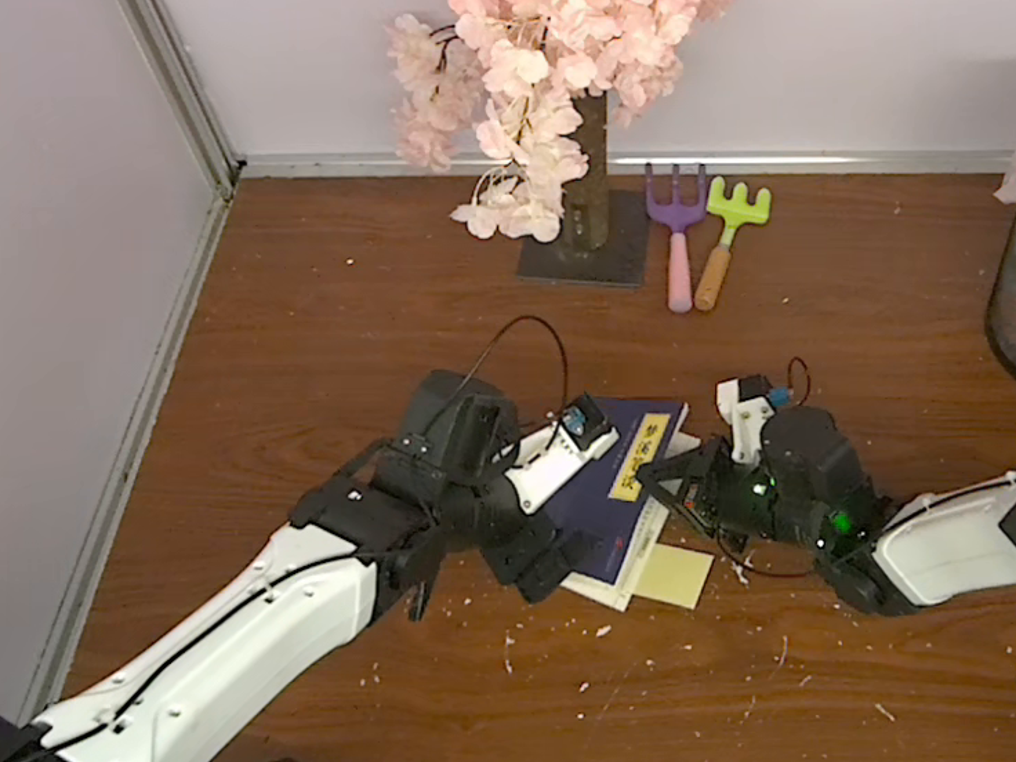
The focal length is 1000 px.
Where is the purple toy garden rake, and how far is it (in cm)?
(677, 214), 118.7 cm
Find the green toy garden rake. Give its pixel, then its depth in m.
(732, 213), 1.189 m
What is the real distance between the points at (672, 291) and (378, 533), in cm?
54.7
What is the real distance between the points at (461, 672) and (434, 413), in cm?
33.2
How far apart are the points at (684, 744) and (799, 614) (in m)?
0.149
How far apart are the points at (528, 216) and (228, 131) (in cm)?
65.1
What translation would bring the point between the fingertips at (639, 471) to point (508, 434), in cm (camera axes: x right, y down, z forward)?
-10.4, -5.6, -12.0
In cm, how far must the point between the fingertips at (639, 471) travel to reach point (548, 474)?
17.7
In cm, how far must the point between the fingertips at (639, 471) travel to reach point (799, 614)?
18.8
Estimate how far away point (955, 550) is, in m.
0.633
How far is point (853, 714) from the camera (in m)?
0.832
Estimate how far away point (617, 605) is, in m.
0.887
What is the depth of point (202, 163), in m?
1.237
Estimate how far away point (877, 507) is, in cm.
76.5
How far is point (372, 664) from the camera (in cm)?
85.8
